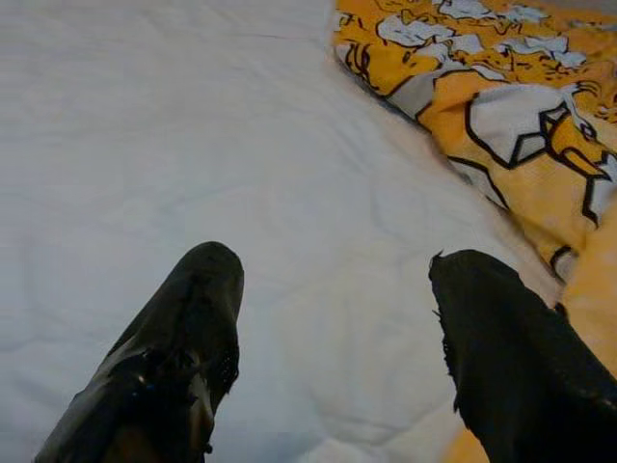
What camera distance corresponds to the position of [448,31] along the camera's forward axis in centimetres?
75.2

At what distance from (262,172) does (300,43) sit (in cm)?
35.4

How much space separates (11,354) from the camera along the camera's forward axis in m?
0.233

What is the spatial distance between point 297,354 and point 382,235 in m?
0.128

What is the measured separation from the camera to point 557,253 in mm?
314

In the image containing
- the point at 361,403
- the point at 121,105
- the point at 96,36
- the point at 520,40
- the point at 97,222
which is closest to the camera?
the point at 361,403

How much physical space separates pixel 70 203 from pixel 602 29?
1182mm

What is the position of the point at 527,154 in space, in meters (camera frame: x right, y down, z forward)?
(0.197, -0.068, 0.352)

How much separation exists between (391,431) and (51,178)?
0.326m

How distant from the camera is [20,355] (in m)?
0.234

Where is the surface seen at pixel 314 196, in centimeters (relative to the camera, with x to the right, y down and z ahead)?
(0.4, -3.0, 35.4)

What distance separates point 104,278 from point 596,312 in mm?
329

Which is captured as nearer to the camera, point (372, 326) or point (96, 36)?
point (372, 326)

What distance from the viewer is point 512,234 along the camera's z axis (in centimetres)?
34.4

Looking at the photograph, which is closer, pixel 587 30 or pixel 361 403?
pixel 361 403

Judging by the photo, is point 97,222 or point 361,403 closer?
point 361,403

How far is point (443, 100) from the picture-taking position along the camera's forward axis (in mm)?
416

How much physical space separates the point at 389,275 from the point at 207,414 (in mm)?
244

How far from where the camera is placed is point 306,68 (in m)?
0.554

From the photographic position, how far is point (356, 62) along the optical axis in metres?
0.519

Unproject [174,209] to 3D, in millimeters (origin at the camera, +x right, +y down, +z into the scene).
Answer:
(-110, -16, 318)

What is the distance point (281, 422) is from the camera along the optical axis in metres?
0.234

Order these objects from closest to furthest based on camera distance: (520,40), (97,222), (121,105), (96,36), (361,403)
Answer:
1. (361,403)
2. (97,222)
3. (121,105)
4. (96,36)
5. (520,40)
